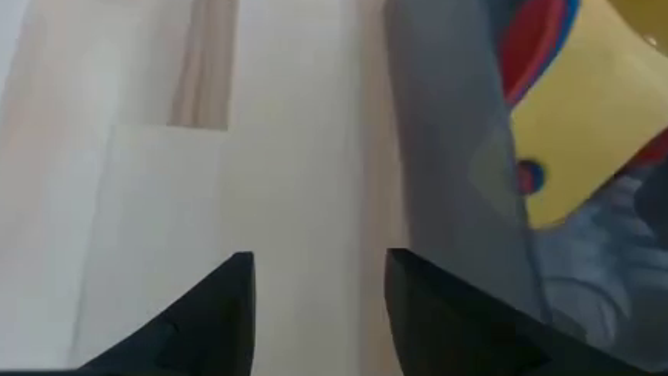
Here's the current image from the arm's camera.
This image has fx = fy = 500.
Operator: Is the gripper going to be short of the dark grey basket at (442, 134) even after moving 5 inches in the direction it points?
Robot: No
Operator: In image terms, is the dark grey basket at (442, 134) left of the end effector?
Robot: No
